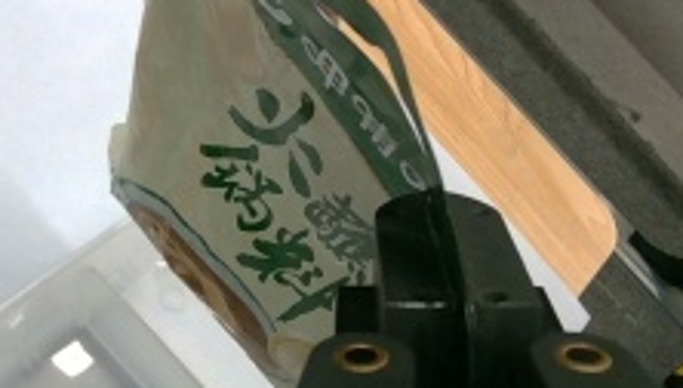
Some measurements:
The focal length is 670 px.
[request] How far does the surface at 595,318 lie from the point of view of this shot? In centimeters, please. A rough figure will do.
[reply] Approximately 115 centimeters
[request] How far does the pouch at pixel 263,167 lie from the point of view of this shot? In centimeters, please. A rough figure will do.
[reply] Approximately 15 centimeters
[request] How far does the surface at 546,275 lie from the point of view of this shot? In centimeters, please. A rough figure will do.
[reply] Approximately 38 centimeters
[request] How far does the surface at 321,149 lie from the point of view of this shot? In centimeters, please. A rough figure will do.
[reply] Approximately 13 centimeters
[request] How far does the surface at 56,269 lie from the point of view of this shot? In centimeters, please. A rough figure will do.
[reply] Approximately 24 centimeters
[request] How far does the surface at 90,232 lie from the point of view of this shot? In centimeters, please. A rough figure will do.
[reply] Approximately 30 centimeters
